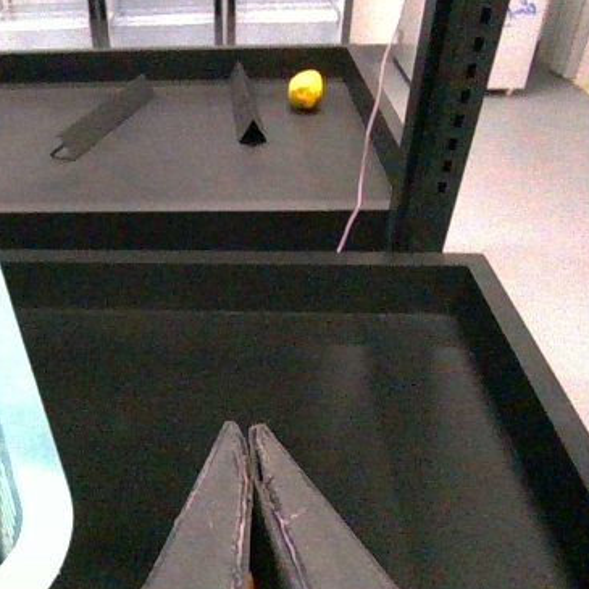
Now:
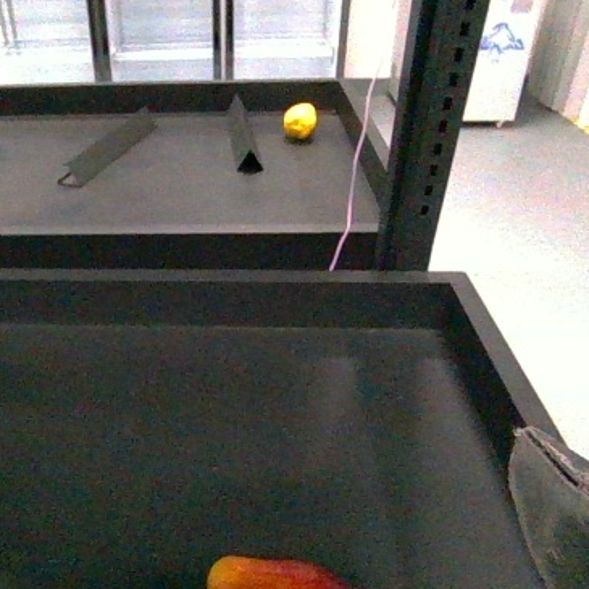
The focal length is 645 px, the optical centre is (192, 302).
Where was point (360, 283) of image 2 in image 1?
[373, 265]
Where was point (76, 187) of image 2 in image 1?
[70, 161]
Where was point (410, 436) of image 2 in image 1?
[425, 432]
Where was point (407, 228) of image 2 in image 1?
[422, 206]
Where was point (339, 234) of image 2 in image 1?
[349, 212]
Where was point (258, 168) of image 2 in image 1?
[262, 140]
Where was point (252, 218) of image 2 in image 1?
[255, 193]
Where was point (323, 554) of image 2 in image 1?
hidden
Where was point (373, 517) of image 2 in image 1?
[386, 522]
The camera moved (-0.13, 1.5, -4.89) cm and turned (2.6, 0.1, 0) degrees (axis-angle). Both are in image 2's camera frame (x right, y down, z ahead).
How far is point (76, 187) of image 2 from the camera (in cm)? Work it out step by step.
In image 1: (70, 161)
Lens distortion: small
Corrected for the turn = (70, 161) rotated by (-2.6, -0.1, 0) degrees = (70, 191)
Disparity in x = 70 − 76 = -6 px, too small to triangulate
Depth ≈ 115.7 cm
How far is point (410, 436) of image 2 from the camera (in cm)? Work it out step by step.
In image 1: (425, 432)
Lens distortion: small
Corrected for the turn = (425, 432) rotated by (-2.6, -0.1, 0) degrees = (426, 463)
Disparity in y = 463 − 436 = 27 px
Pixels from centre = 463 − 302 = 161 px
Depth = (focal length × move down − pixels from centre × move ahead) ÷ disparity = (645 × 1.5 − 161 × (-4.89)) ÷ 27 = (967.5 − (-787.29)) ÷ 27 = 1754.79 ÷ 27 = 65.0 cm
